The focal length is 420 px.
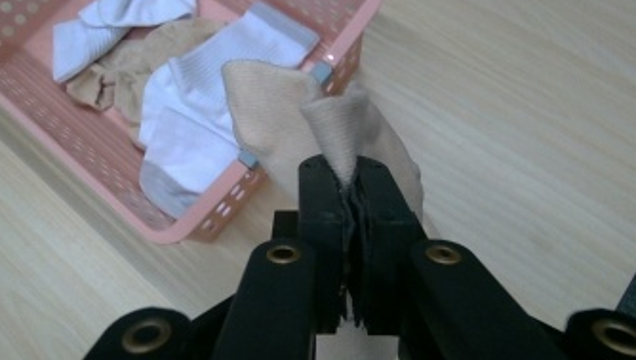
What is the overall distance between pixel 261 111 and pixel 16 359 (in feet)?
0.965

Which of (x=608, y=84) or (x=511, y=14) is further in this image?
(x=511, y=14)

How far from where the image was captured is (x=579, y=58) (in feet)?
1.080

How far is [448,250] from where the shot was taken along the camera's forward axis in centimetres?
7.4

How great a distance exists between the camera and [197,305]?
0.296 metres

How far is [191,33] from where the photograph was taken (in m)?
0.341

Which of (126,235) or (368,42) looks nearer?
(126,235)

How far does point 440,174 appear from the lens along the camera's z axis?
0.311 meters

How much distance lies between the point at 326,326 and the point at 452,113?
275 mm

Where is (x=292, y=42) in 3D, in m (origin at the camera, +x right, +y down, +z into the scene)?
(-0.022, -0.114, 0.338)

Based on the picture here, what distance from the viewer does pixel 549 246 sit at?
0.292m

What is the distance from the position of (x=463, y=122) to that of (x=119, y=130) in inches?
10.97

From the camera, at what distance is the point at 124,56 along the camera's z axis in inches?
13.76

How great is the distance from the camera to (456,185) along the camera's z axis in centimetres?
30.8

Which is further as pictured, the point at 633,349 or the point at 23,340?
the point at 23,340

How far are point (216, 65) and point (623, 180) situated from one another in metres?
0.314

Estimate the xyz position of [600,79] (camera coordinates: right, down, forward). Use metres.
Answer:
(0.219, -0.078, 0.323)

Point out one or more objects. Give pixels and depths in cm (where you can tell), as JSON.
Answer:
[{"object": "tan sock", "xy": [320, 126], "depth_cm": 11.7}, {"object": "basket", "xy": [349, 8]}]
